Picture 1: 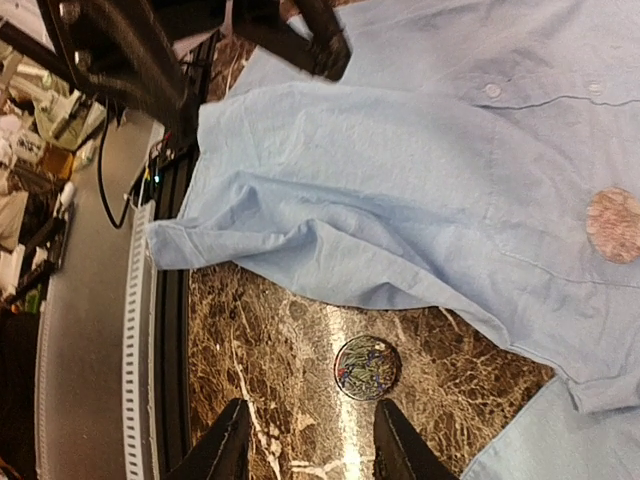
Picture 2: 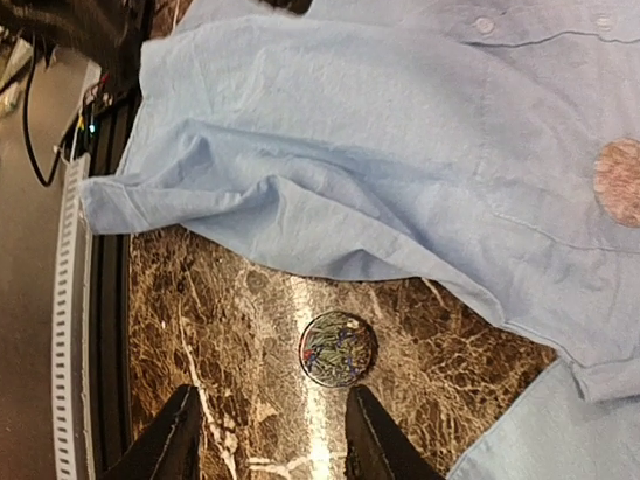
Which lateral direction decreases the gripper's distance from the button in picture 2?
right

